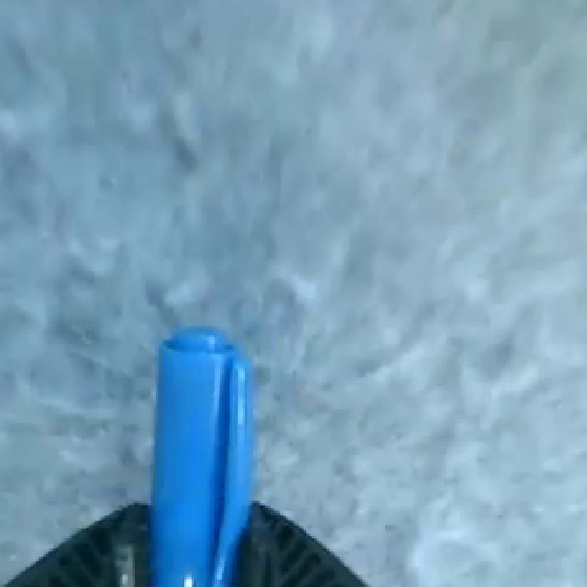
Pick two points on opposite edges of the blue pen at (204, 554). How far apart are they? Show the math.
Actual span ≈ 1.4 cm
Opposite edges: (151, 552), (235, 556)
Span in pixels = √((235 - 151)² + (556 - 552)²) = 84 px
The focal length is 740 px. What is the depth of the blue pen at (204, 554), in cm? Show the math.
Distance from the camera = focal length × actual span / span in pixels = 740 × 1.4 / 84 = 12.3 cm
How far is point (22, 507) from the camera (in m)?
0.140
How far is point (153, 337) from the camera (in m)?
0.131
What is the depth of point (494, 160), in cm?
12.2
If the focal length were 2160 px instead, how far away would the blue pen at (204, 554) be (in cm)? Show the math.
Distance from the camera = focal length × actual span / span in pixels = 2160 × 1.4 / 84 = 36.0 cm
